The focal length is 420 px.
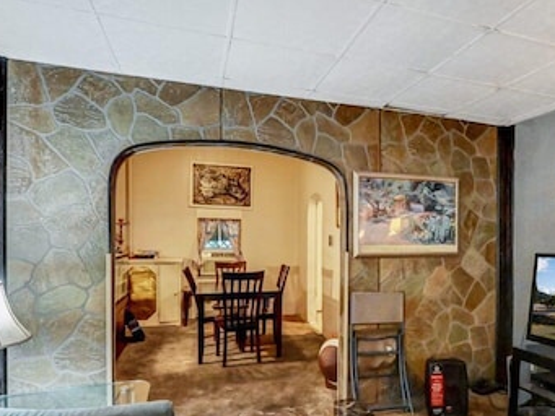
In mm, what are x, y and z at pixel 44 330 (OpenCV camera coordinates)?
(-1457, 822, 3107)

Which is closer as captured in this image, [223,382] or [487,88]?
[487,88]

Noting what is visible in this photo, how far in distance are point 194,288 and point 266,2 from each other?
3962mm

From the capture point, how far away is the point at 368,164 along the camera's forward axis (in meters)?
3.57

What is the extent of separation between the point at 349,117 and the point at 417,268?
1.45 meters

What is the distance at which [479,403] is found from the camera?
3233 millimetres

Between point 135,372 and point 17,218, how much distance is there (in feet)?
7.29

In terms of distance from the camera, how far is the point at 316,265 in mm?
6675

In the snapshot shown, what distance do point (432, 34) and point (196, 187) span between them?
5.59 meters

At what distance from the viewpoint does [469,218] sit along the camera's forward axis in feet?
12.1

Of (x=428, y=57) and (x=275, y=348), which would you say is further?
(x=275, y=348)

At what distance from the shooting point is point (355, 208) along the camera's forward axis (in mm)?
3497

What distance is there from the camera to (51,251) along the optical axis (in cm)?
315

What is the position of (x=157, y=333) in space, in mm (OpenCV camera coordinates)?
(-1591, 1799, 6325)

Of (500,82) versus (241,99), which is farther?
(241,99)

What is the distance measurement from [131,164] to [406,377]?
5403 millimetres

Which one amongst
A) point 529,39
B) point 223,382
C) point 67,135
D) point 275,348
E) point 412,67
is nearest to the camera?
point 529,39

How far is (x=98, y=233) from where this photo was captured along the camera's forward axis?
3204mm

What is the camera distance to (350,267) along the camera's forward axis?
3.51 m

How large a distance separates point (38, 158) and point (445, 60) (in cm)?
268

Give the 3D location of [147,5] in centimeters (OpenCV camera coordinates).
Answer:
(-58, -96, 230)

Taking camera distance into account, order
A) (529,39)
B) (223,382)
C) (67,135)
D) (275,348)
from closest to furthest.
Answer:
1. (529,39)
2. (67,135)
3. (223,382)
4. (275,348)

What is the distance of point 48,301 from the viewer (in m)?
3.13
